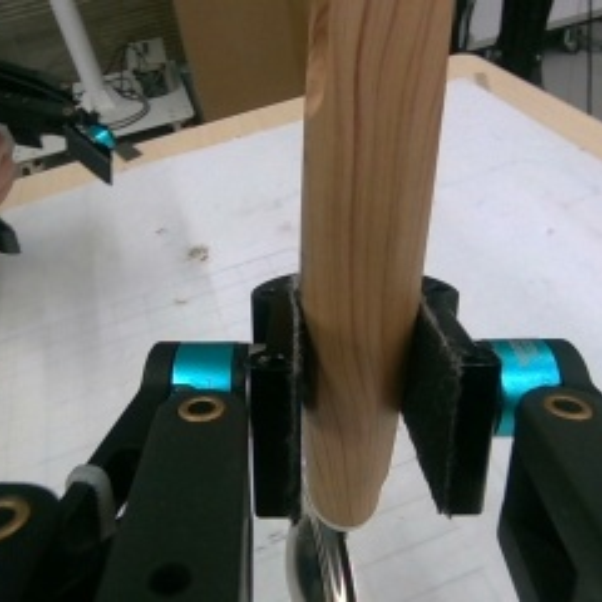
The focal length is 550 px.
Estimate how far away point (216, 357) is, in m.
0.085
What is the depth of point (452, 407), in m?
0.078
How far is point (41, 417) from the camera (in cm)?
33.2
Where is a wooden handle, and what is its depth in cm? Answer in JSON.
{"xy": [377, 38], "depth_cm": 7.0}
